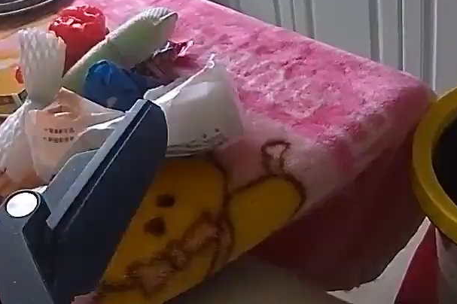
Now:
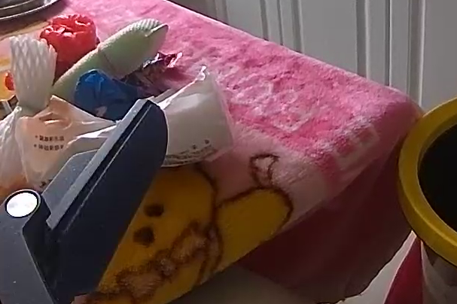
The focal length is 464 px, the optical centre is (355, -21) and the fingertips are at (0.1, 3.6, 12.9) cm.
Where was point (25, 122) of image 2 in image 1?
[34, 115]
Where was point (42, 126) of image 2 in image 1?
[51, 119]
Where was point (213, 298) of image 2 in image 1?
[224, 288]
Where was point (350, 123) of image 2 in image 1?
[362, 108]
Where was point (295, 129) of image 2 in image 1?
[307, 116]
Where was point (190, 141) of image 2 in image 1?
[200, 130]
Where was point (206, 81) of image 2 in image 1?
[216, 69]
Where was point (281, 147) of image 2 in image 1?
[293, 134]
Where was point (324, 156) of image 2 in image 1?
[336, 143]
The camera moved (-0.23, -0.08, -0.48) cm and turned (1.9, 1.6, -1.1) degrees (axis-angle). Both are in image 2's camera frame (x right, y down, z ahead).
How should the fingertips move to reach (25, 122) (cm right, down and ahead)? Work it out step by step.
Match in image 1: (34, 115)
Lens distortion: too large to triangulate
Estimated depth ≈ 25.1 cm
Right of the camera ≈ -23.1 cm
Down from the camera ≈ 10.0 cm
From the fingertips = (right, down, depth) - fingertips = (-23.1, 10.0, 25.1) - (0.1, 3.6, 12.9) = (-23.2, 6.4, 12.2) cm
Would closing now pinch that exact spot? no
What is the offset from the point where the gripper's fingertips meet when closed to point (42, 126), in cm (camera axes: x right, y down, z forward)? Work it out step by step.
Match in image 1: (51, 119)
Lens distortion: too large to triangulate
Estimated depth ≈ 25.2 cm
Right of the camera ≈ -21.4 cm
Down from the camera ≈ 10.1 cm
From the fingertips = (right, down, depth) - fingertips = (-21.4, 10.1, 25.2) - (0.1, 3.6, 12.9) = (-21.5, 6.5, 12.3) cm
Would closing now pinch that exact spot? no
